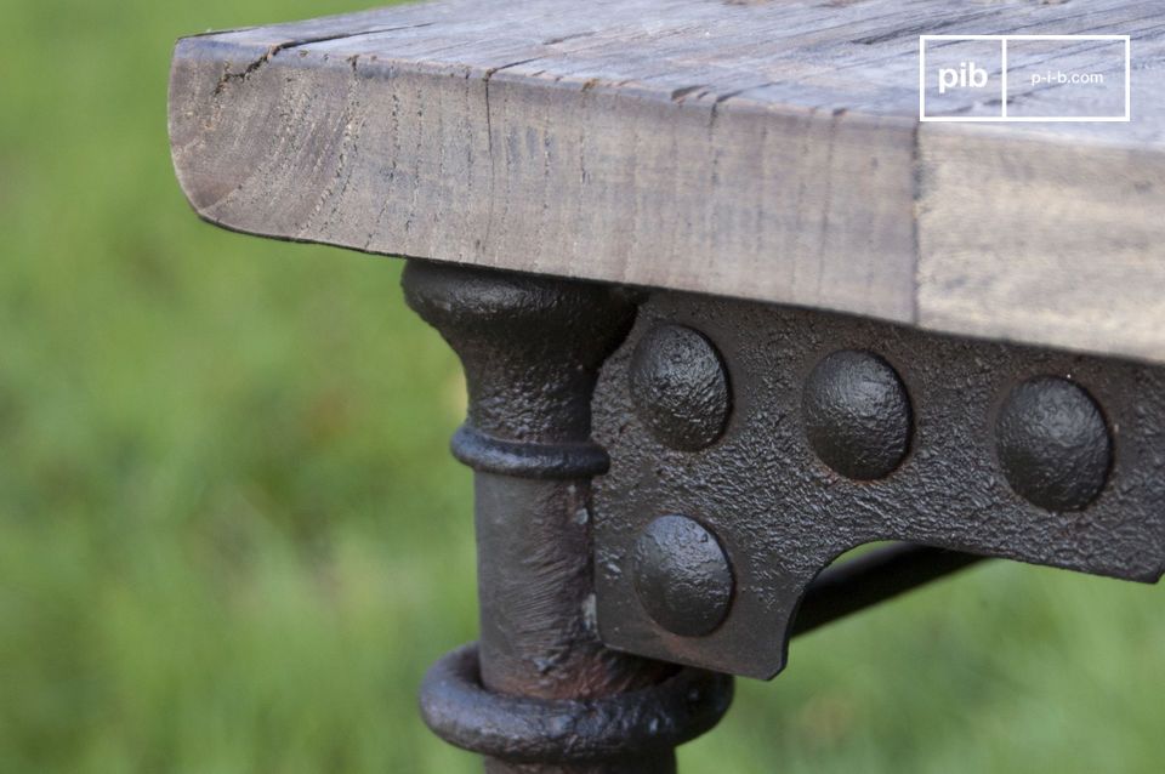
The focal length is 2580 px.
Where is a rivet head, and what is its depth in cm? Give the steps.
Position in the image: (1053, 444)
Edges: (1032, 379), (1075, 510)
Size in the image = sqrt((1075 - 1032)**2 + (510 - 379)**2) = 138 px
Physical size ~ 2.8 cm
Depth = focal length * physical size / size in the image = 2580 * 2.8 / 138 = 52.3 cm
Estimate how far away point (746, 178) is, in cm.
51.2
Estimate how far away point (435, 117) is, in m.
0.552
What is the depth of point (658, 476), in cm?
59.2
